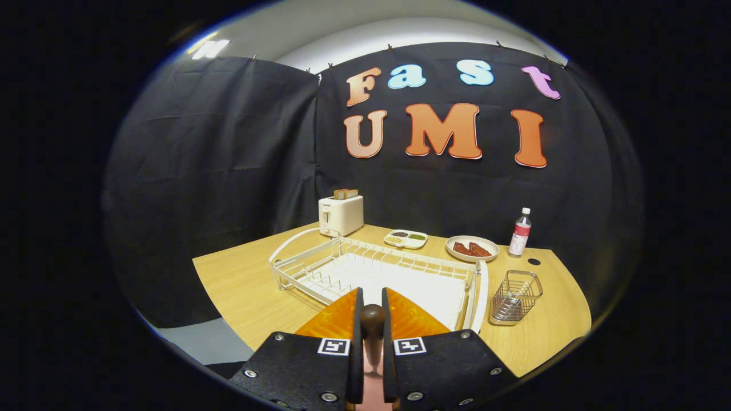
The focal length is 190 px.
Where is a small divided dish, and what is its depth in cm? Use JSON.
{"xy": [406, 238], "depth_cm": 65.2}
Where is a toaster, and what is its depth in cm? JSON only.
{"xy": [341, 214], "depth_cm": 64.9}
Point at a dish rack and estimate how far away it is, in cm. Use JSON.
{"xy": [320, 268], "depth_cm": 44.2}
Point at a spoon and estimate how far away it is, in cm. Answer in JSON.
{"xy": [372, 319], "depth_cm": 9.1}
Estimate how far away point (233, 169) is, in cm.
75.7
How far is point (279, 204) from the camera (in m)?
1.001
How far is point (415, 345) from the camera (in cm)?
6.2
